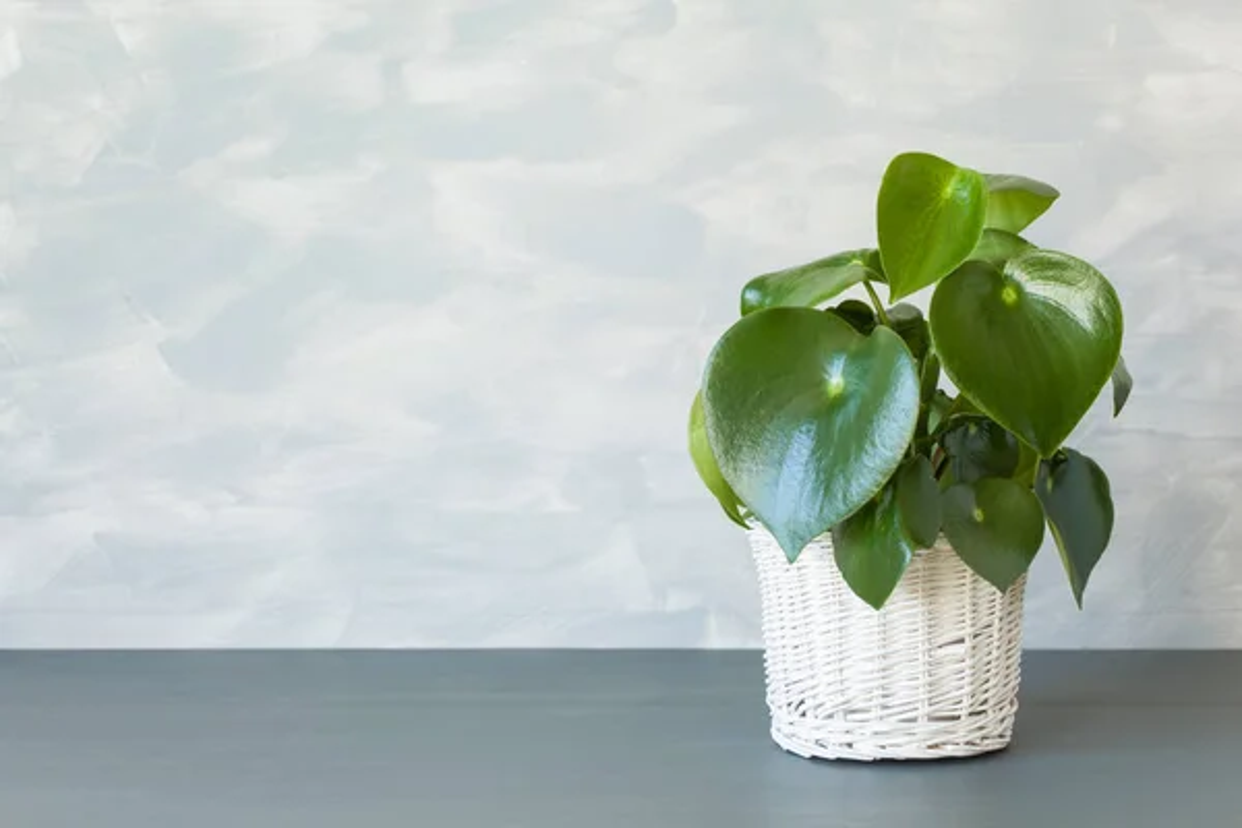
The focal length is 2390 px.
**Question:** Camera distance of the white wicker basket? [m]
**Answer:** 1.27

**Question:** How far back from the lens is the green leaf at column 808, row 417? [m]
**Answer:** 1.19

**Question:** i need the depth for the surface at column 201, row 549
[m]
**Answer:** 1.65

**Question:** depth from camera for the potted plant at column 909, row 460
[m]
**Answer:** 1.23

**Question:** need distance the white wicker basket at column 889, row 659 to the green leaf at column 808, row 417
[m]
**Answer:** 0.16

**Question:** Please tell me the depth of the surface at column 58, row 624 as seen from the camera. [m]
**Answer:** 1.65

**Question:** Estimate how far from the lens the surface at column 913, row 133 is. [m]
**Answer:** 1.62

